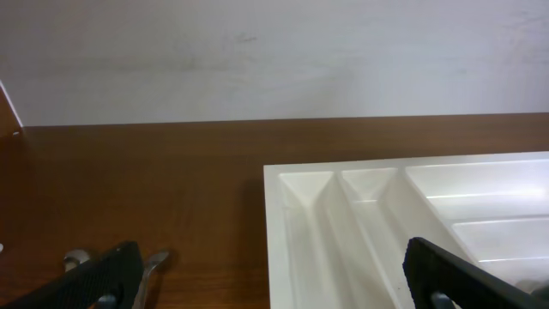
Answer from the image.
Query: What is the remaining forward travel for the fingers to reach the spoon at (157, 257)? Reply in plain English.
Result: In the pointing direction, the distance still to close between the jaws and the spoon at (157, 257) is 14.5 cm.
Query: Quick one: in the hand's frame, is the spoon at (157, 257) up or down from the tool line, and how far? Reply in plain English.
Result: The up/down move of the end effector in its own frame that lines it up with the spoon at (157, 257) is 15.6 cm down.
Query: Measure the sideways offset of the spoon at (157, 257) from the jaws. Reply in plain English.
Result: The left/right displacement of the spoon at (157, 257) relative to the tool tip is 12.6 cm to the left.
